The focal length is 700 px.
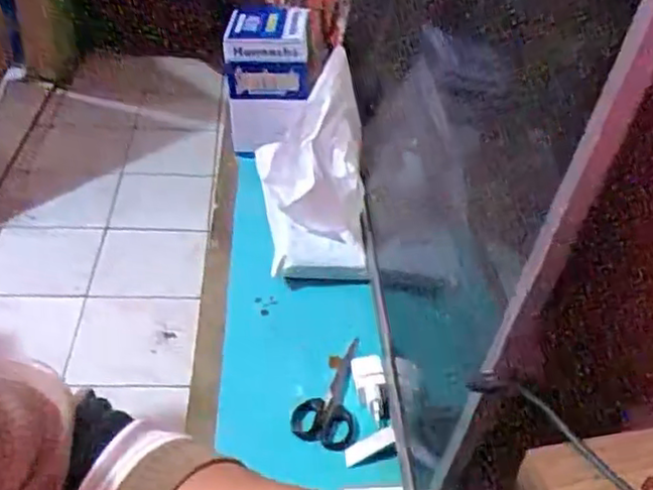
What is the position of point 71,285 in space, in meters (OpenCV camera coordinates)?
(-0.703, 0.112, 1.915)

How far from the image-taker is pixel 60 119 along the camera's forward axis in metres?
1.743

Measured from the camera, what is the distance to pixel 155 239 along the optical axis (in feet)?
6.275

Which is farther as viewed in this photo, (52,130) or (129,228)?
(129,228)

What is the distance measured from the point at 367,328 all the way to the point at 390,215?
151mm

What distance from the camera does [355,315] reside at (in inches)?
35.11

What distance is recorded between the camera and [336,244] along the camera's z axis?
884 mm

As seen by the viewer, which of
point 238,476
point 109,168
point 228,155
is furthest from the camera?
point 109,168

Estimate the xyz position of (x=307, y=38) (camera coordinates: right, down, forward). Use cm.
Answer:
(-2.6, -28.6, 96.7)

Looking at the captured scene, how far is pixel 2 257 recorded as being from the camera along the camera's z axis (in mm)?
1884

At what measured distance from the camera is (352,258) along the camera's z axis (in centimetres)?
88.5

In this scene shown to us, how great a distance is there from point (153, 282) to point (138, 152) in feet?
1.194

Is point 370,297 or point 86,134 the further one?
point 86,134

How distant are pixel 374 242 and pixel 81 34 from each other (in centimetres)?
89.4

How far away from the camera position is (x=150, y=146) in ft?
5.865

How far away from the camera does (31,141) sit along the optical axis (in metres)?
1.677

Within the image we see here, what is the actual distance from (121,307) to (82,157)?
1.351ft

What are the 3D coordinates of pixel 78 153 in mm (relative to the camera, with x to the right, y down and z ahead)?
(-665, -244, 1864)

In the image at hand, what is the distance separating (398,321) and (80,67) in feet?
3.384

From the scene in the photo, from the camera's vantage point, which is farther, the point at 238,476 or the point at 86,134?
the point at 86,134

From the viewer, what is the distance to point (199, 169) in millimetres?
1808

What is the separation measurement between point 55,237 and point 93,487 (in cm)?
170.7

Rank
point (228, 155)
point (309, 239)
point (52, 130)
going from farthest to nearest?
point (52, 130), point (228, 155), point (309, 239)
